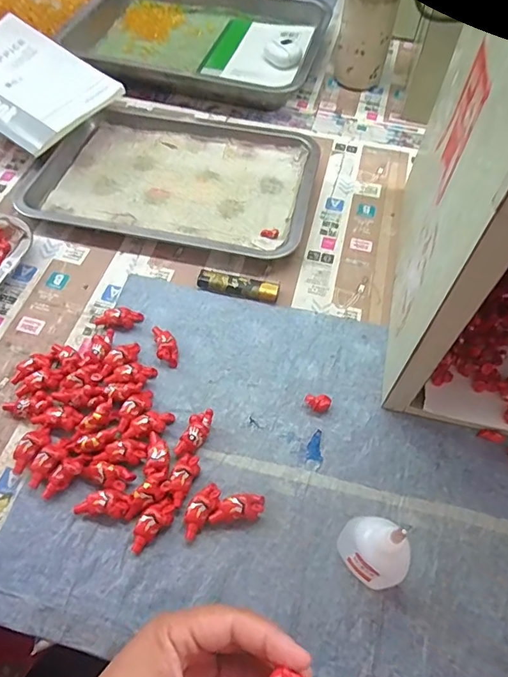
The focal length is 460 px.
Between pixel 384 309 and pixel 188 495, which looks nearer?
pixel 188 495

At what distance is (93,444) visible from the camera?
1.156ft

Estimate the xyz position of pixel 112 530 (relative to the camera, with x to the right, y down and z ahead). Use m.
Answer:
(-0.104, 0.141, 0.335)

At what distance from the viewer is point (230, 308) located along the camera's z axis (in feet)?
1.464

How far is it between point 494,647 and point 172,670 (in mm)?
211

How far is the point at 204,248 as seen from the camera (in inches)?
19.01

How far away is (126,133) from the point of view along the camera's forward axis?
58.5 cm

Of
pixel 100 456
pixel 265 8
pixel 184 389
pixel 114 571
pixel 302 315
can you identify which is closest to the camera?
pixel 114 571

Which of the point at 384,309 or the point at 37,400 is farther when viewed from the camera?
the point at 384,309

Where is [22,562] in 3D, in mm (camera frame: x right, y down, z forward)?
(-162, 157, 319)

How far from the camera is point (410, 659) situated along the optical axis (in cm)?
29.4

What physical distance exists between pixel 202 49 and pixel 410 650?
0.773m

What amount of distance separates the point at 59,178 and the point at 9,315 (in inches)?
7.67

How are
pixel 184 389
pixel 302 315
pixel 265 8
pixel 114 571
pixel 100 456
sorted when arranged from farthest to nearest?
pixel 265 8 → pixel 302 315 → pixel 184 389 → pixel 100 456 → pixel 114 571

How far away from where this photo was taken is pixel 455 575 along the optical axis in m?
0.323

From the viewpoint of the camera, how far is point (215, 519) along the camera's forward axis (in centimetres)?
33.1

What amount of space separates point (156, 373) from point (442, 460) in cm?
24.8

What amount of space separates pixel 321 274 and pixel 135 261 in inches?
7.56

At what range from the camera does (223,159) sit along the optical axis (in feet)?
1.854

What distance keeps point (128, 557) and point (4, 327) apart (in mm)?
244

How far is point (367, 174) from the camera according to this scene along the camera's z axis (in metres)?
0.561

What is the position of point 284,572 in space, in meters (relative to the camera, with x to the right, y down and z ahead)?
(0.021, 0.164, 0.319)

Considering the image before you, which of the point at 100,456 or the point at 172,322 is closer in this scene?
the point at 100,456
